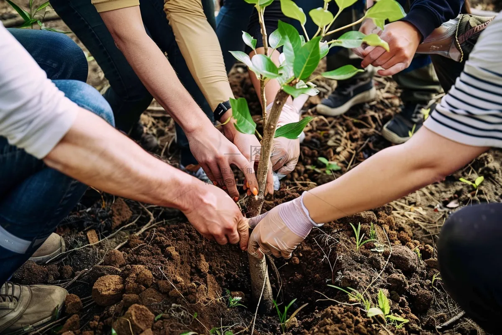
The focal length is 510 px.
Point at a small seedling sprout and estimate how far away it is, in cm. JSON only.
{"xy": [385, 312], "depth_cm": 89.0}
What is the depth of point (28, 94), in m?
0.695
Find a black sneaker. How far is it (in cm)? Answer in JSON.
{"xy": [347, 97], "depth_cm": 150.5}
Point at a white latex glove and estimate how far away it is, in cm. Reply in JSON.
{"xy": [280, 229], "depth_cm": 89.5}
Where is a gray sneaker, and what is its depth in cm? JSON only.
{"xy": [49, 249], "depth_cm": 105.0}
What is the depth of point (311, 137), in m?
1.413
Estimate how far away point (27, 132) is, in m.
0.705
